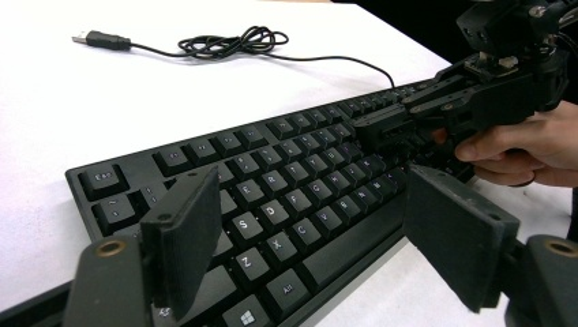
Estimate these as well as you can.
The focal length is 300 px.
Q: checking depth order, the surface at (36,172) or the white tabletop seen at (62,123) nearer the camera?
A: In this photo, of the surface at (36,172) and the white tabletop seen at (62,123), the one closer to the camera is the surface at (36,172).
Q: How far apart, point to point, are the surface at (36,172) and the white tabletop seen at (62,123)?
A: The segment joining the surface at (36,172) and the white tabletop seen at (62,123) has a length of 4.4 cm.
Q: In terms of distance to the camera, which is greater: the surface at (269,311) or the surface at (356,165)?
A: Between the surface at (269,311) and the surface at (356,165), the greater distance from the camera belongs to the surface at (356,165).
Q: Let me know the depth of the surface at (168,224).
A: The surface at (168,224) appears at a camera distance of 6.6 cm.
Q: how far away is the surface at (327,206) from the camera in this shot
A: The surface at (327,206) appears at a camera distance of 18.6 cm.
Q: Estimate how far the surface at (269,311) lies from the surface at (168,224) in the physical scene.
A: The surface at (269,311) lies at a distance from the surface at (168,224) of about 9.6 cm.
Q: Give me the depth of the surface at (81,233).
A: Seen from the camera, the surface at (81,233) lies at a depth of 15.2 cm.
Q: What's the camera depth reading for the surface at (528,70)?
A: Measured from the camera, the surface at (528,70) is 18.7 cm away.
